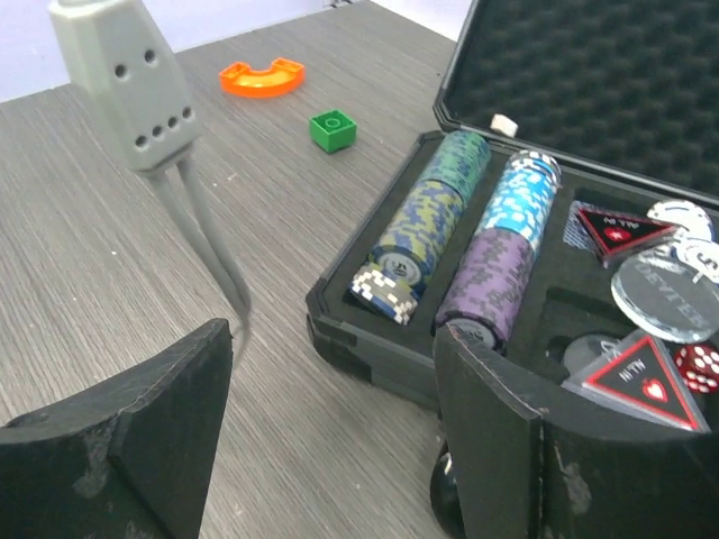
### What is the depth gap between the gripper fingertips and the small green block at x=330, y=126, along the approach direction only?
The small green block at x=330, y=126 is 303 mm ahead.

